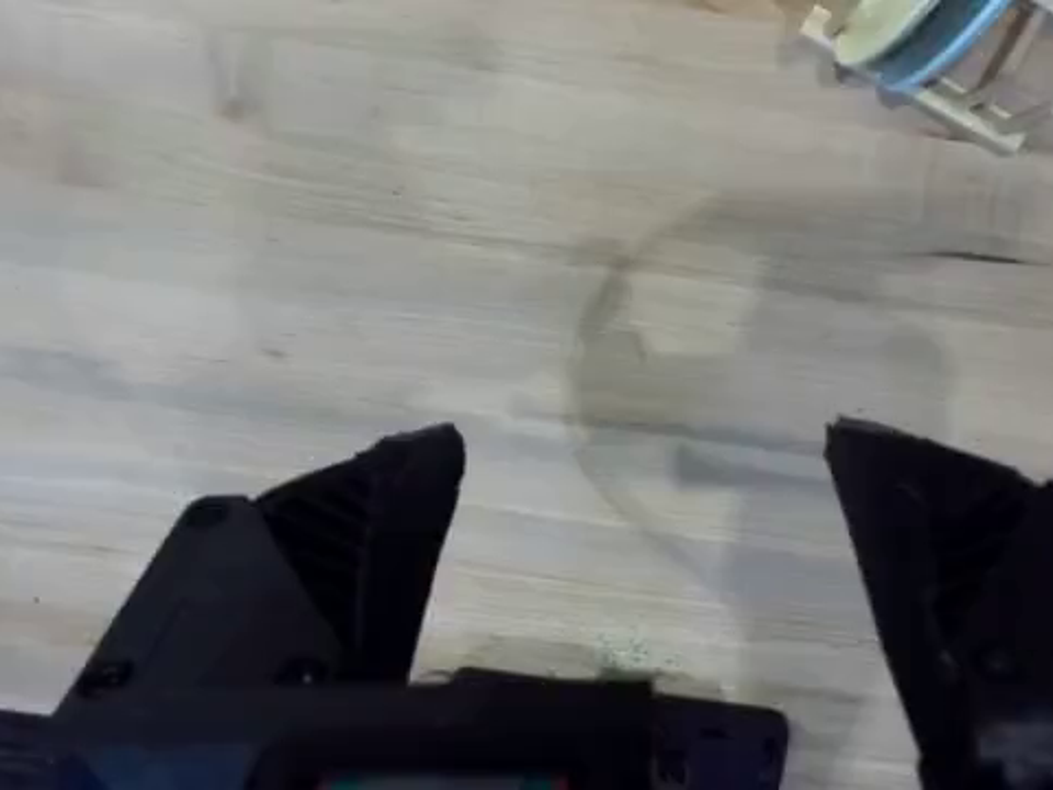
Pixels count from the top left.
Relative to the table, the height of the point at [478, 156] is 0.000 meters.
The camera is 0.440 meters above the table.
